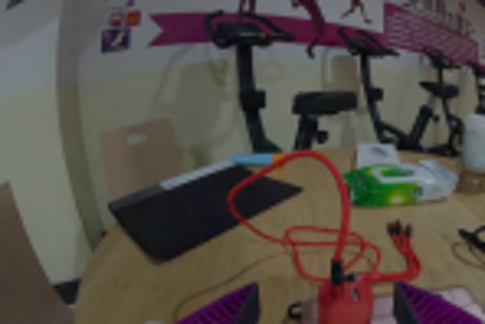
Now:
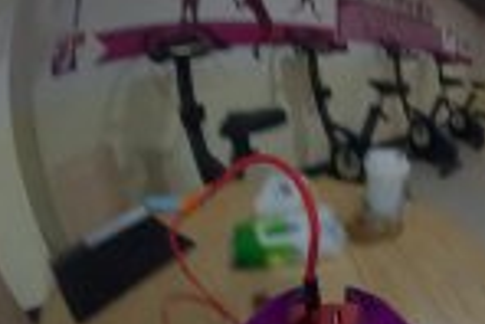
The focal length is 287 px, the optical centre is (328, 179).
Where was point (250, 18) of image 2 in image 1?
[305, 15]
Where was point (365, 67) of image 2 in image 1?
[409, 73]
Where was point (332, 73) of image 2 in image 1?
[380, 77]
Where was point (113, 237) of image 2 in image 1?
[196, 181]
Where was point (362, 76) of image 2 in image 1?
[408, 81]
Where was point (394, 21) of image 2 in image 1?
[436, 31]
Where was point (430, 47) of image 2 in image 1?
[469, 60]
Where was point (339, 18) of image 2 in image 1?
[386, 24]
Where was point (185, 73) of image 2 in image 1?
[247, 58]
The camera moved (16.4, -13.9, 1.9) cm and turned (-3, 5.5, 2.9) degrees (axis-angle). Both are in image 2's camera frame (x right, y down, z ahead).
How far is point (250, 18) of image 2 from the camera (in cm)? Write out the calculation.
Same point in image 1: (305, 15)
Lens distortion: too large to triangulate
Depth by eye ≈ 192.7 cm
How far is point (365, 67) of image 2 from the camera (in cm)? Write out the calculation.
Same point in image 1: (409, 73)
Lens distortion: too large to triangulate
Depth by eye ≈ 306.9 cm
